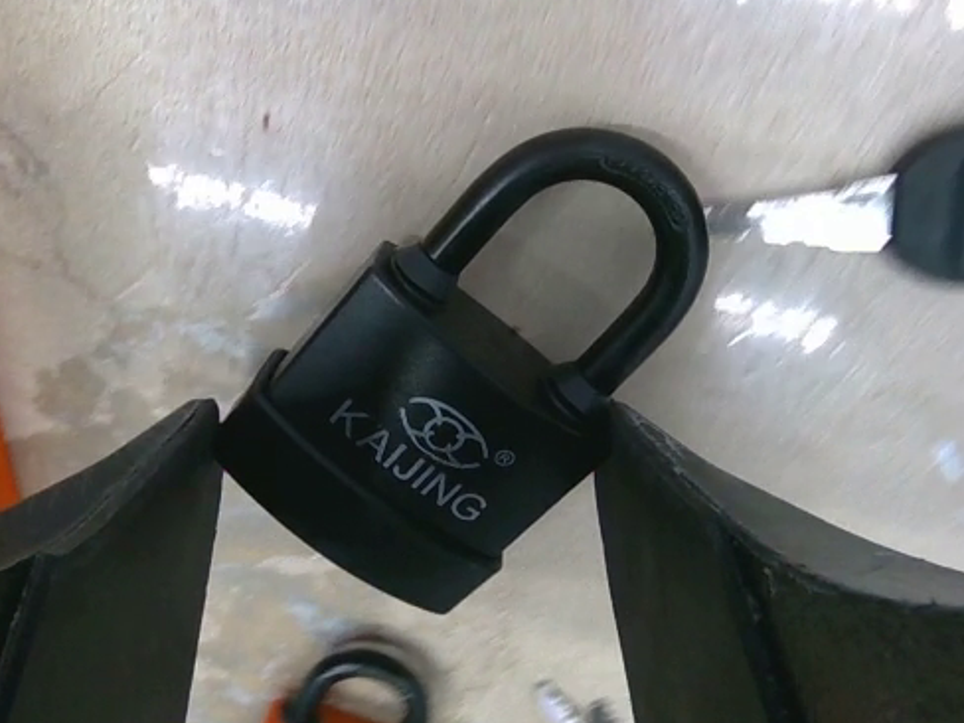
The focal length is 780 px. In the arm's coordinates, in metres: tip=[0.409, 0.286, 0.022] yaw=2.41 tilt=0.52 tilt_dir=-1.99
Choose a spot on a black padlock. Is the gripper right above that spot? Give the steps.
Black padlock: at (413, 433)
Going straight down, the gripper lands at: (411, 419)
Offset right in the image ≈ 0.004 m
Offset up in the image ≈ 0.009 m
Image right, in the arm's axes = (cos(yaw), sin(yaw)) = (cos(2.41), sin(2.41)) = (-0.744, 0.668)
Image up, in the arm's axes = (-sin(yaw), cos(yaw)) = (-0.668, -0.744)
Move = offset right × image right + offset up × image up = 0.004 × (-0.744, 0.668) + 0.009 × (-0.668, -0.744) = (-0.009, -0.004) m
Target = tip + move = (0.409, 0.286) + (-0.009, -0.004) = (0.400, 0.282) m
Distance to move = √((-0.009)² + (-0.004)²) = 0.010 m
Lined up (within 0.02 m)? 0.010 < 0.02, so yes
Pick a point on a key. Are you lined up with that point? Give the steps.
Key: at (953, 210)
Going straight down, the gripper lands at: (411, 419)
Offset right in the image ≈ 0.086 m
Offset up in the image ≈ 0.045 m
Image right, in the arm's axes = (cos(yaw), sin(yaw)) = (cos(2.41), sin(2.41)) = (-0.744, 0.668)
Image up, in the arm's axes = (-sin(yaw), cos(yaw)) = (-0.668, -0.744)
Move = offset right × image right + offset up × image up = 0.086 × (-0.744, 0.668) + 0.045 × (-0.668, -0.744) = (-0.094, 0.024) m
Target = tip + move = (0.409, 0.286) + (-0.094, 0.024) = (0.315, 0.310) m
Distance to move = √((-0.094)² + 0.024²) = 0.097 m
Lined up (within 0.02 m)? 0.097 ≥ 0.02, so no
